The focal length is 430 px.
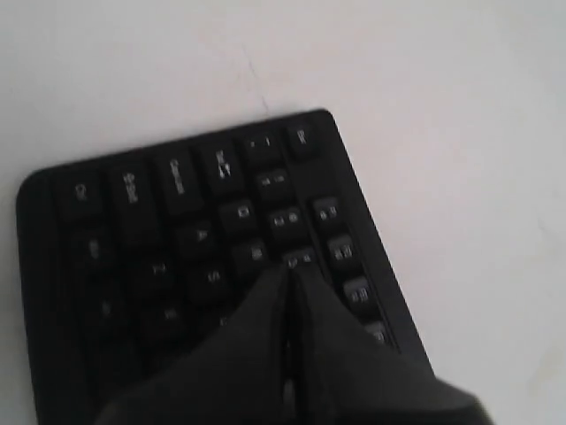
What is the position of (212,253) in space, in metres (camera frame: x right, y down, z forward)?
(-0.028, 0.023, 0.173)

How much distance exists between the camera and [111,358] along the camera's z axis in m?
0.157

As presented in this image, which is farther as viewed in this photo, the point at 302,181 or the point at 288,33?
the point at 288,33

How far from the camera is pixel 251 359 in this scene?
69mm

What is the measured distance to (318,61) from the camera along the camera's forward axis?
234mm

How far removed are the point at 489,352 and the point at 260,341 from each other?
169 mm

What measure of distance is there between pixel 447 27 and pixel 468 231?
12.2cm

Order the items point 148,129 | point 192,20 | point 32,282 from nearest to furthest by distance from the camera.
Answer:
point 32,282, point 148,129, point 192,20

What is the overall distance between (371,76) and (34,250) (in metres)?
0.180

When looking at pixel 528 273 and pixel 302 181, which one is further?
pixel 528 273

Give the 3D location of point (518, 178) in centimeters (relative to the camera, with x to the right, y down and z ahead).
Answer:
(12.6, -0.9, 23.5)

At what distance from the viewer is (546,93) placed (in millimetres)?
257

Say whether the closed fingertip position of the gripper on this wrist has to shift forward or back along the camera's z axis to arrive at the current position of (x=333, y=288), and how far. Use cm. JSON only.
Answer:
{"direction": "forward", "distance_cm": 5.5}

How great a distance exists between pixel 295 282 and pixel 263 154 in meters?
0.094

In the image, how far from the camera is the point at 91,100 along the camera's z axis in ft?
0.670

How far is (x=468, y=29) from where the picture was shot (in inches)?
10.22

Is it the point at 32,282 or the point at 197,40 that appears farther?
the point at 197,40

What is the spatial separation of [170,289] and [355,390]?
12.1cm

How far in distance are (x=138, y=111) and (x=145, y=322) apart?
0.327ft

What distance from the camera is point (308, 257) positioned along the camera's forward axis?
0.177 metres

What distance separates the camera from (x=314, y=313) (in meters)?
0.087

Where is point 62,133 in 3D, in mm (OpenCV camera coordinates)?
(-99, -28, 197)

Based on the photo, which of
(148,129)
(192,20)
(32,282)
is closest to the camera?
(32,282)

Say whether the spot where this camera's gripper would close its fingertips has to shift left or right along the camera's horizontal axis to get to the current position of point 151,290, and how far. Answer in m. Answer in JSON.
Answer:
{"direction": "left", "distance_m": 0.051}

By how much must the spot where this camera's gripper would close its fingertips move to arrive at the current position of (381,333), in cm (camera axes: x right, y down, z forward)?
(3.7, 2.1, 5.2)

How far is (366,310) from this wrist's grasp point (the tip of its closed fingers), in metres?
0.064

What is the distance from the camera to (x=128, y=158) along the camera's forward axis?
0.594ft
